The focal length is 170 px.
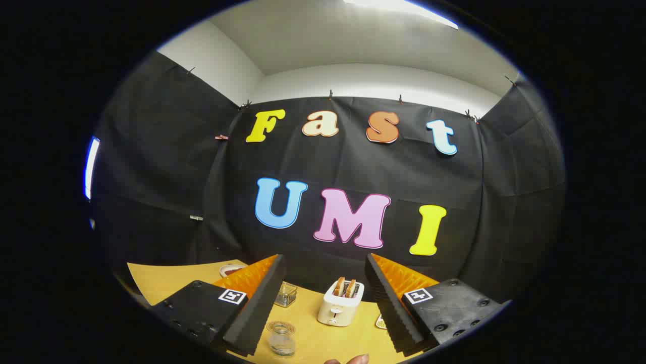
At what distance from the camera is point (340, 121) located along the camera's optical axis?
92.3 centimetres

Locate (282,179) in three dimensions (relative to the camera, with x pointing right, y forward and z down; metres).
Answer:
(-0.254, 0.905, -0.060)

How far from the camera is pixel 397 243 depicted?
2.247 ft

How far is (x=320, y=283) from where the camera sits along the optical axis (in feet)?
2.339

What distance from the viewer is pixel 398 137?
82.0 centimetres

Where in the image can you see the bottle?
(281, 339)

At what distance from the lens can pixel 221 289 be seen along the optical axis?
0.204 feet

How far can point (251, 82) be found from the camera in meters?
1.447

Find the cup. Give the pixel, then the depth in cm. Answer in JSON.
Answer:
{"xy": [285, 294], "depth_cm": 50.7}

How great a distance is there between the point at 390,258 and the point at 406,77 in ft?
5.287

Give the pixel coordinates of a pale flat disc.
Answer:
(380,322)

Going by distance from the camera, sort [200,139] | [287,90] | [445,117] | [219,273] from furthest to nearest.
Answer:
[287,90] > [200,139] > [445,117] > [219,273]

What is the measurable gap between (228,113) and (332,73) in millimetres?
1066

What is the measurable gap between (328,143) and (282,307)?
0.947 metres

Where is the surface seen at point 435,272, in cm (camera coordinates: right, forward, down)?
(54.2, 59.3, 48.4)

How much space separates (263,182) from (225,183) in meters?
0.361

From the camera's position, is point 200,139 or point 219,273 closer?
point 219,273

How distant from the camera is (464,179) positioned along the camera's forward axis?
0.669 meters

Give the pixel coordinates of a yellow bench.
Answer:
(166, 280)

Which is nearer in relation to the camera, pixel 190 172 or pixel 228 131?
pixel 190 172

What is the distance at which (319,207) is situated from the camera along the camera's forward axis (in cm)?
81.4
